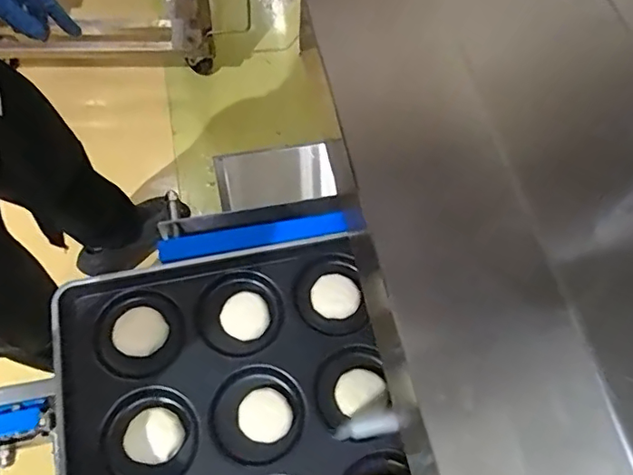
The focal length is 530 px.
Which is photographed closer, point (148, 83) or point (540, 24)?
point (540, 24)

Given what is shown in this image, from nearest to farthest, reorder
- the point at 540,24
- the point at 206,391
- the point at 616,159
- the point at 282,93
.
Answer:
the point at 540,24, the point at 206,391, the point at 616,159, the point at 282,93

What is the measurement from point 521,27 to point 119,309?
0.54 meters

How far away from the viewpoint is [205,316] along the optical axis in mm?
623

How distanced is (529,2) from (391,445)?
1.542 feet

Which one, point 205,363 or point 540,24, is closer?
point 540,24

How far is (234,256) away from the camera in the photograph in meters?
0.65

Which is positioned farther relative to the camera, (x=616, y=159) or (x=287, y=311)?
(x=616, y=159)

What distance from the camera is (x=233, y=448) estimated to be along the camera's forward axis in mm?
569

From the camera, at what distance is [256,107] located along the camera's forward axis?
1705mm

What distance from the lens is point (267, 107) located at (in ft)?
5.53

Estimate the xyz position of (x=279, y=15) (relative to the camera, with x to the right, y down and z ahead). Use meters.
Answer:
(-0.134, -0.810, 1.951)

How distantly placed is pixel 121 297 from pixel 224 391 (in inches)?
6.53

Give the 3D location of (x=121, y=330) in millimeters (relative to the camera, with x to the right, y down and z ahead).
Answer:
(-223, 107, 613)

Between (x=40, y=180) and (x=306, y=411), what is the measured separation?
3.228 feet

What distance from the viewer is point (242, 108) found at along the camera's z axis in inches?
67.82

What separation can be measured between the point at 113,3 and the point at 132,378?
66.48 inches

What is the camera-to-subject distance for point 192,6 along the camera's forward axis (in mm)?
1481

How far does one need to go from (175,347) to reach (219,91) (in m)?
1.31

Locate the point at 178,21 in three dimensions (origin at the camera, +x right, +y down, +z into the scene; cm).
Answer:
(-39.3, -61.5, 151.8)

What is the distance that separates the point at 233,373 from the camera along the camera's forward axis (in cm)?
60.1

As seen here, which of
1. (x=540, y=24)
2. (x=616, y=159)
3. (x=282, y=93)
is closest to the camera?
(x=540, y=24)

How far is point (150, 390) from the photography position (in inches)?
23.25
